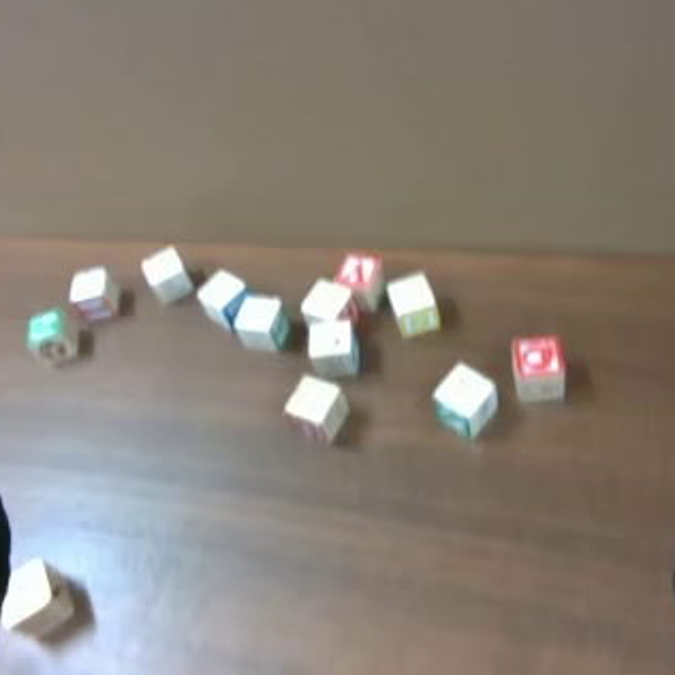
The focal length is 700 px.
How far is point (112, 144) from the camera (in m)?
0.57
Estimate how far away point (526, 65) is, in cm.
42.6
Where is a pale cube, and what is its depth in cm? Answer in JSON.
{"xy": [163, 265], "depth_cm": 58.2}
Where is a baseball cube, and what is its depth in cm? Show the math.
Position in the image: (466, 394)
Edges: (446, 425), (484, 377)
Span in pixels = √((484 - 446)² + (425 - 377)²) = 61 px
Physical span ≈ 4.0 cm
Depth = focal length · physical span / span in pixels = 700 · 4.0 / 61 = 45.9 cm
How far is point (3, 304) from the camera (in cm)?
64.2
